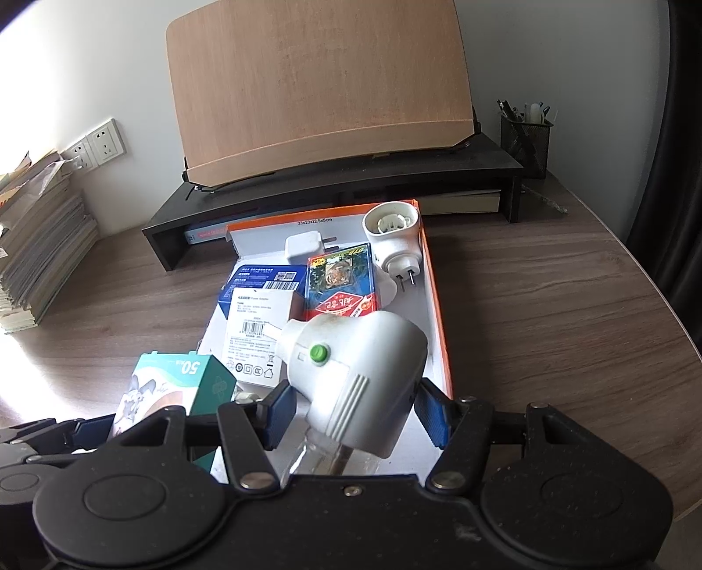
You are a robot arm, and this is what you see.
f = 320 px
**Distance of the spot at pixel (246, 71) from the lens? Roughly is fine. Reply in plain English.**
The depth is 0.33 m.

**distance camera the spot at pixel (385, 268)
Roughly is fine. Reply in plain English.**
Maybe 0.31 m.

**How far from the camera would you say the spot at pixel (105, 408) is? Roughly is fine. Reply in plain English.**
0.27 m, roughly.

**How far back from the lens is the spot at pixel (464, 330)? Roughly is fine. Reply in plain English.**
It's about 0.27 m away.

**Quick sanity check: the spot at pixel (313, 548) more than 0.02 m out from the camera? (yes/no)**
Yes.

